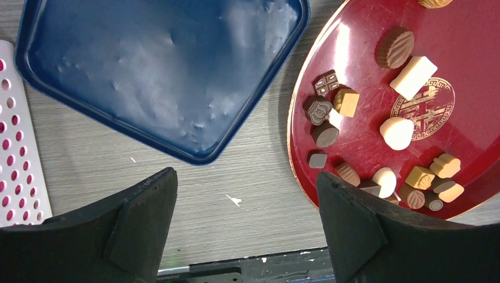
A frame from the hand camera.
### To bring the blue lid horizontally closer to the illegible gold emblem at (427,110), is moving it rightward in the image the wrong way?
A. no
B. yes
A

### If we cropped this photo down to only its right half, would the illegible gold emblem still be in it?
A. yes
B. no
A

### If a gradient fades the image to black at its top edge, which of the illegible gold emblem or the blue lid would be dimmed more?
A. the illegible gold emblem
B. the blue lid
B

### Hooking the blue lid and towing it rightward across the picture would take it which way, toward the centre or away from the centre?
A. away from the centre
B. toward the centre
B

